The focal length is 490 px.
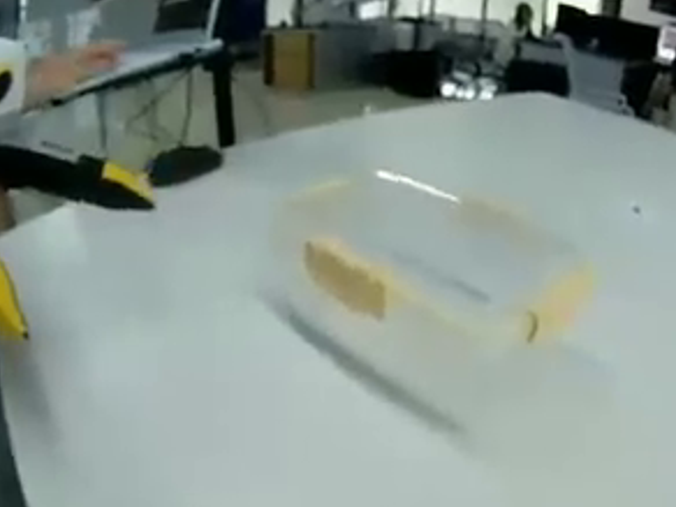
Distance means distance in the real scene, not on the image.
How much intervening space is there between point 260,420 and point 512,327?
5.44 inches

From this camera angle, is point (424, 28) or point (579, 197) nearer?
point (579, 197)

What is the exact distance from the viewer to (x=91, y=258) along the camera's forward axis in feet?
1.39

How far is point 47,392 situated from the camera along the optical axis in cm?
27.2

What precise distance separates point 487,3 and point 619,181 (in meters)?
5.17

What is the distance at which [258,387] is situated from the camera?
0.877ft

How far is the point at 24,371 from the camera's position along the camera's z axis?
290mm

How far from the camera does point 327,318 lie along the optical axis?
1.054ft

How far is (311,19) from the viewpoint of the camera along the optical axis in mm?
5190

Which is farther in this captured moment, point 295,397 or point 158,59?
point 158,59

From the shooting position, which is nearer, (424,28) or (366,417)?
(366,417)

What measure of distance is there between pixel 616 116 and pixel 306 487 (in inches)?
42.70

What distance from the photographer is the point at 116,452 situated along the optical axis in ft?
0.75

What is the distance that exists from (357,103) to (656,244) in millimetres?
4069

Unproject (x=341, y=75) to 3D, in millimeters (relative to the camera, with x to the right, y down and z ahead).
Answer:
(-25, -1786, 4709)

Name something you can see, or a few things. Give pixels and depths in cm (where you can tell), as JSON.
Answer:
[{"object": "yellow latch", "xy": [346, 276], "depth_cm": 25.0}, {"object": "container", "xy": [431, 281]}]

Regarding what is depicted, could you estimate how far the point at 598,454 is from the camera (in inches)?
8.03

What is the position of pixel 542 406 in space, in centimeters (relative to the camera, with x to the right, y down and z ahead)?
(10.9, 8.2, 23.8)
